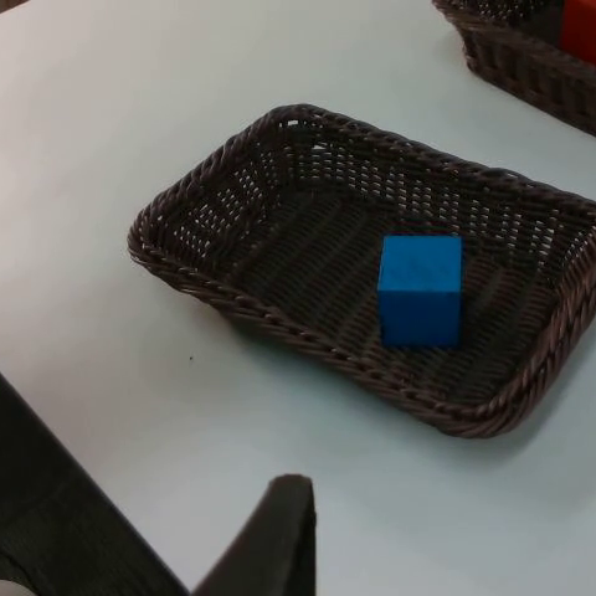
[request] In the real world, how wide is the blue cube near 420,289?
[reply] roughly 4.8cm
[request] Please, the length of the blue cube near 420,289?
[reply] About 6.9cm, I think.
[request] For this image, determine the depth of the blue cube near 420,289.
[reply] 44.3cm from the camera.
